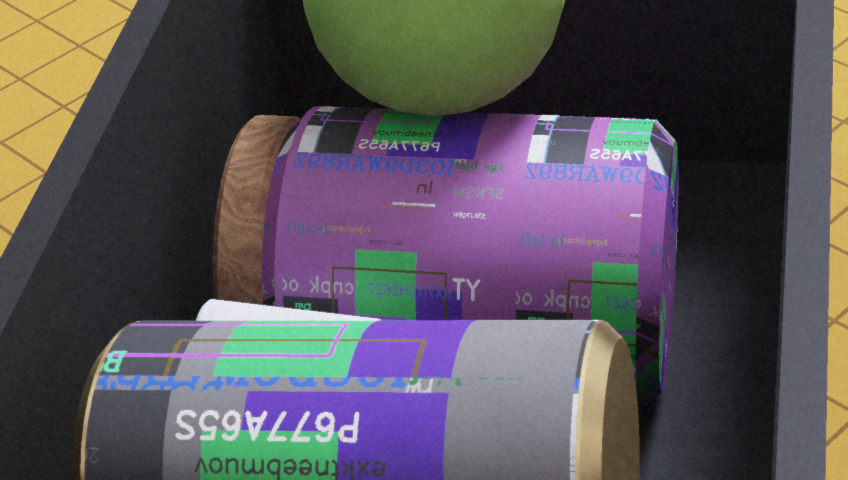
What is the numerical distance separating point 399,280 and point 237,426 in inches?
4.56

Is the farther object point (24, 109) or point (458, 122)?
point (24, 109)

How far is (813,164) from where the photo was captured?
0.46 metres

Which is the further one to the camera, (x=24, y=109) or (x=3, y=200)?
(x=24, y=109)

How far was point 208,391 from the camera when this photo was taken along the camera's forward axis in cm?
41.3

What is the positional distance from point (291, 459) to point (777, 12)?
276 millimetres

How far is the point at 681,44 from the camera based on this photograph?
61.8 centimetres

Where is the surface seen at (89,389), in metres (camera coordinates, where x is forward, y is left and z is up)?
(0.422, 0.077, -0.034)

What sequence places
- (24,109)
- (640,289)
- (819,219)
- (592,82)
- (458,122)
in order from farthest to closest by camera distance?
(24,109) > (592,82) > (458,122) > (640,289) > (819,219)

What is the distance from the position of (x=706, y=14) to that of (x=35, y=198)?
24.6cm

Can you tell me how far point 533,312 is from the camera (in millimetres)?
509

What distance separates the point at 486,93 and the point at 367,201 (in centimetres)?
4.6

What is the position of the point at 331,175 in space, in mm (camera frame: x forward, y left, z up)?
(523, 26, 18)

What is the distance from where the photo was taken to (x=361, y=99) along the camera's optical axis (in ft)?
2.16

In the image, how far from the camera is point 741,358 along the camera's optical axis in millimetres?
571

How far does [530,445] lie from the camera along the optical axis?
390 millimetres

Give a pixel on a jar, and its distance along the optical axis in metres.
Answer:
[456, 221], 0.512 metres

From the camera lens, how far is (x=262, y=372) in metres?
0.41
